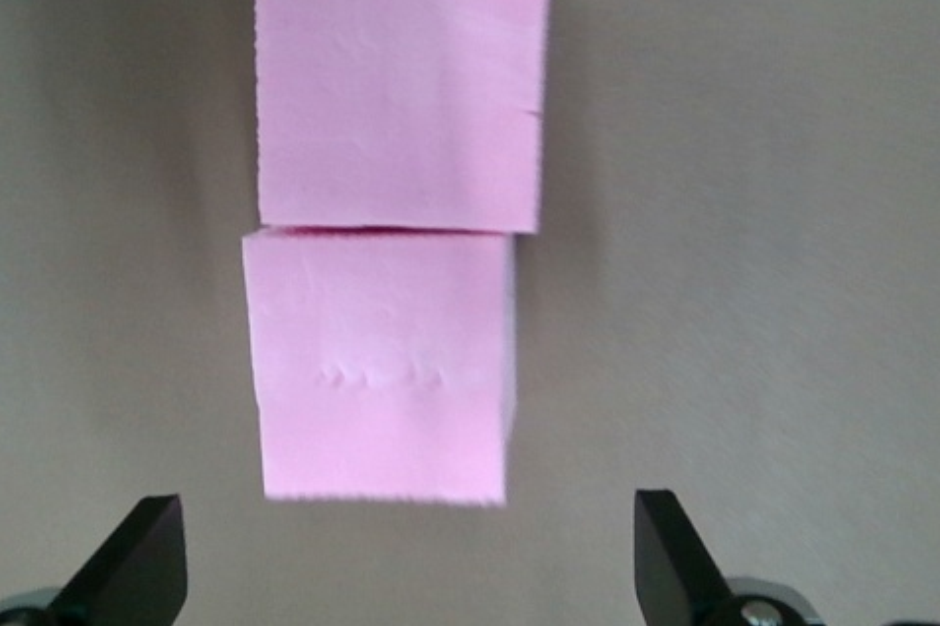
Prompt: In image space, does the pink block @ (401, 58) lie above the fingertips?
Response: Yes.

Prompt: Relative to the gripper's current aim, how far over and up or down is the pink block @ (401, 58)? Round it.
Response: Left by 0.00 m, up by 0.09 m.

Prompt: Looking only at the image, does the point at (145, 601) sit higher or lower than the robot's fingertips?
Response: Lower.

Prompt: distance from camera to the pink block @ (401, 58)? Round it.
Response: 0.16 m.

